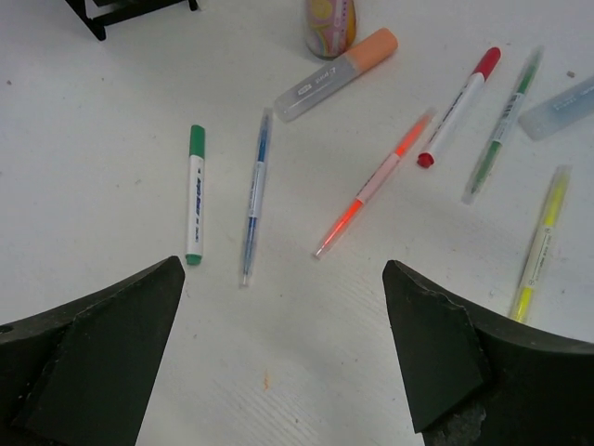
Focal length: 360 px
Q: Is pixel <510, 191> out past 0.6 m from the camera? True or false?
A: False.
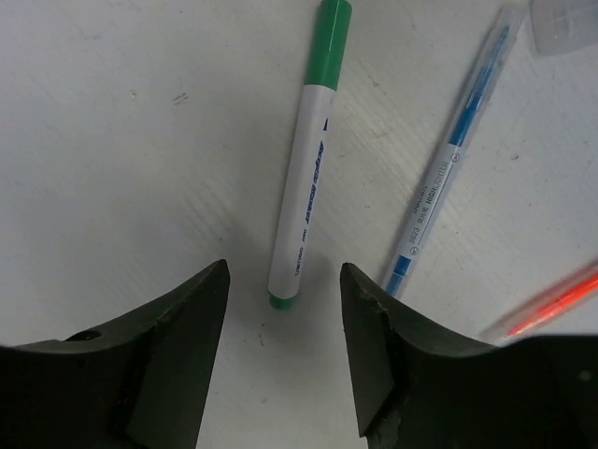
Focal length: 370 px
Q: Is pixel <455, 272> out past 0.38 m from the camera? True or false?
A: False.
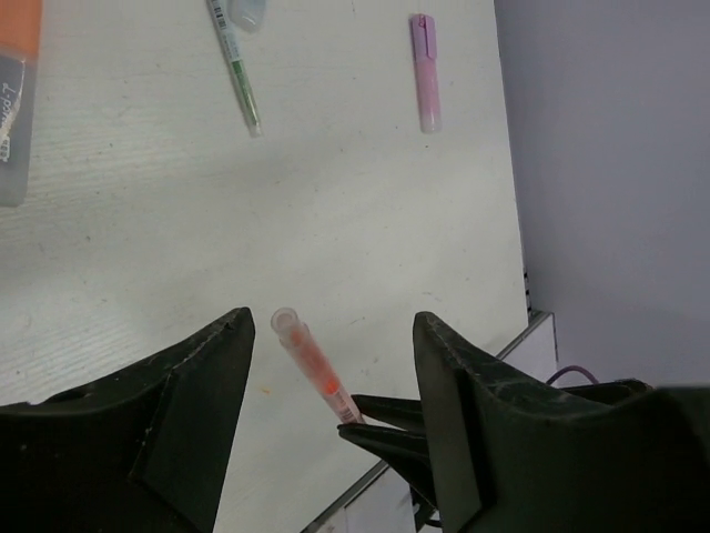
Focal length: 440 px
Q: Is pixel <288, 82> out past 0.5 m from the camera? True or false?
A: False.
